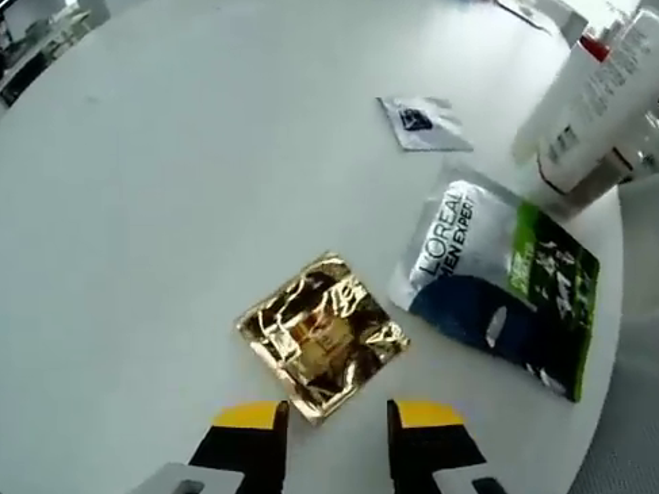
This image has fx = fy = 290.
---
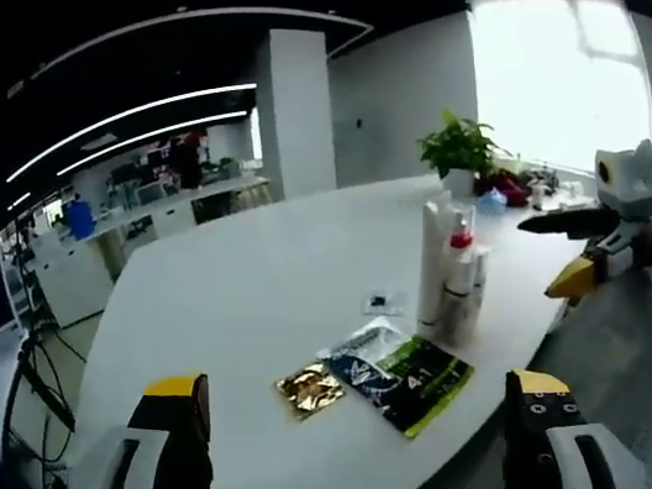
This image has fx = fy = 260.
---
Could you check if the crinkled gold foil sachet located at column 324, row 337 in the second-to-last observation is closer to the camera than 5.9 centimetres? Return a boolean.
false

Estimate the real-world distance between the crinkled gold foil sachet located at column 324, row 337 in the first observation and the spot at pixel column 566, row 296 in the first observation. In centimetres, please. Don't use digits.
seventeen centimetres

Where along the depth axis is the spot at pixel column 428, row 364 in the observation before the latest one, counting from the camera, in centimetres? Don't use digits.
thirteen centimetres

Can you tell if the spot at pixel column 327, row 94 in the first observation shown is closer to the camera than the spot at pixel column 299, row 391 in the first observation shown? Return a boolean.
false

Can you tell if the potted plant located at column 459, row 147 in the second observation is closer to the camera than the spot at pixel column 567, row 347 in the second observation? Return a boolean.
false

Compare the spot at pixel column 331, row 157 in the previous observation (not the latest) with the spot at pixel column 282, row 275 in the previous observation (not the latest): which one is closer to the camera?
the spot at pixel column 282, row 275 in the previous observation (not the latest)

